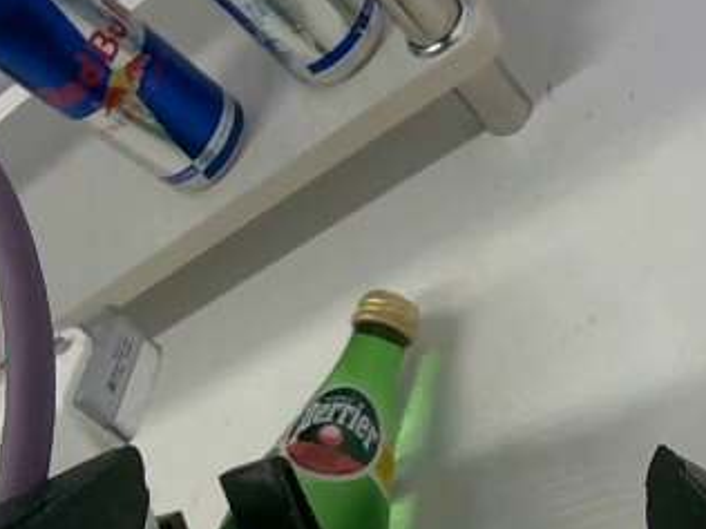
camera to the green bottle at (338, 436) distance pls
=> 33.8 centimetres.
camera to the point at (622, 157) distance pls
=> 37.2 centimetres.
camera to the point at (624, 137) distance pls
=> 37.6 centimetres.
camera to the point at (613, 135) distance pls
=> 38.0 centimetres.
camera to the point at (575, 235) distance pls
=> 36.9 centimetres.
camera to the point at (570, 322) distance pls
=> 35.2 centimetres.
